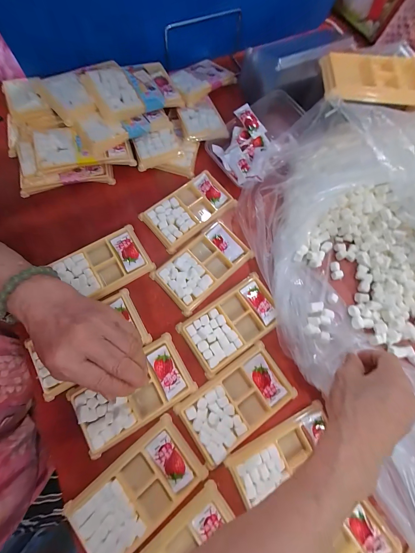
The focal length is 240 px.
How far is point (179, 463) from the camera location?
0.909ft

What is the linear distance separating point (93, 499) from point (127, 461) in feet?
0.15

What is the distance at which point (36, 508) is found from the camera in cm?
37.7

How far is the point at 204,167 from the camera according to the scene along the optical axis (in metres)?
0.40

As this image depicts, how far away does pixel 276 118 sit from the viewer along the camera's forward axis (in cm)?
42.5

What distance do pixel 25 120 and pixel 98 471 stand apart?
474 millimetres

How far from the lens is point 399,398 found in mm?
231

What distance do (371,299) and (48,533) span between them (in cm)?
97.1

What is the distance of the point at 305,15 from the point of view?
0.47m

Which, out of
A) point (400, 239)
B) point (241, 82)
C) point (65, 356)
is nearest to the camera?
point (65, 356)

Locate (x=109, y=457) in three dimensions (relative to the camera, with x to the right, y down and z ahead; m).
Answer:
(-0.113, 0.207, 0.280)

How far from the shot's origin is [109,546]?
25.3 cm

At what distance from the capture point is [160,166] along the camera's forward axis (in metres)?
0.38

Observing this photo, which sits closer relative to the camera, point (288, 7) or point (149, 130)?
point (149, 130)

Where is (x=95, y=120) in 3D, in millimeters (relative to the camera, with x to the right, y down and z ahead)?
(-164, -227, 333)

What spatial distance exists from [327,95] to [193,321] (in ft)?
1.17

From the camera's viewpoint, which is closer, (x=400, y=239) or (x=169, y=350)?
(x=169, y=350)

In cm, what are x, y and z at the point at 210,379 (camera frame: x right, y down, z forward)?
(0.3, 13.1, 31.2)

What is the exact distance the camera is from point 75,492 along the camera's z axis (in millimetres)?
269

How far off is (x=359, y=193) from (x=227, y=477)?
0.41m

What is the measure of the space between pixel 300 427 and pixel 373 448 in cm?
9.8

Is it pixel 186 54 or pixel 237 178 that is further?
pixel 186 54

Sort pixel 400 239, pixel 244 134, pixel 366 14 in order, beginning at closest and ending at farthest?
pixel 400 239
pixel 244 134
pixel 366 14
